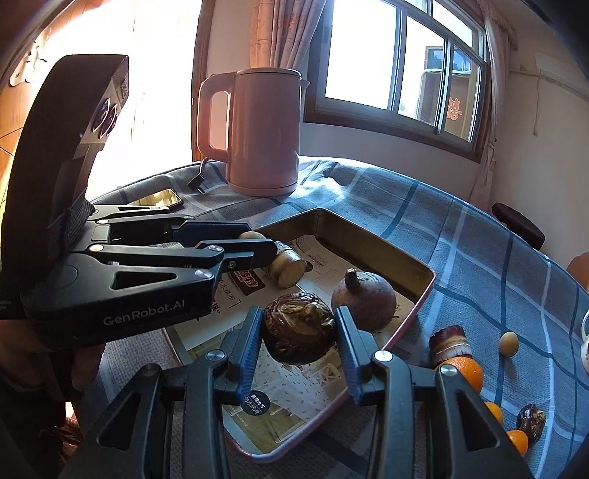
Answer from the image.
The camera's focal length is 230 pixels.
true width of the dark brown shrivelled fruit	3.5 cm
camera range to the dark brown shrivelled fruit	10.1 cm
